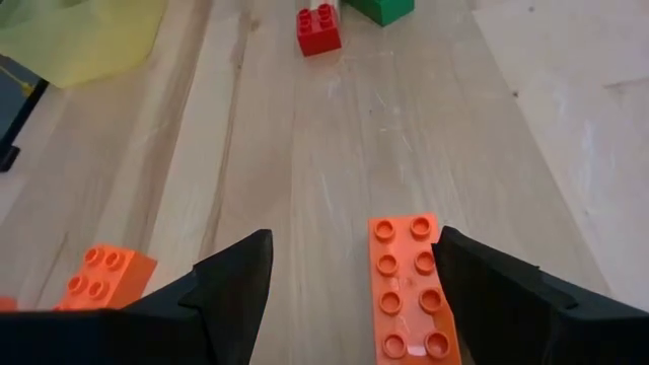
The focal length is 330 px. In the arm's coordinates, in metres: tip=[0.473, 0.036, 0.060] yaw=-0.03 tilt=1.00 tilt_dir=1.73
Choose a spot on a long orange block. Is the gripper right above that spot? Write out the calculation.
Long orange block: pixel (412, 289)
Where the gripper would land: (375, 279)
Gap right in the image ≈ 0.015 m
Gap up in the image ≈ -0.006 m
Image right, in the arm's axes = (cos(yaw), sin(yaw)) = (cos(-0.03), sin(-0.03)) = (1.000, -0.030)
Image up, in the arm's axes = (-sin(yaw), cos(yaw)) = (0.030, 1.000)
Move = gap right × image right + gap up × image up = 0.015 × (1.000, -0.030) + (-0.006) × (0.030, 1.000) = (0.015, -0.006) m
Goal = tip + move = (0.473, 0.036) + (0.015, -0.006) = (0.488, 0.030) m
Distance to move = √(0.015² + (-0.006)²) = 0.016 m
Lined up (within 0.02 m)? 0.016 < 0.02, so yes
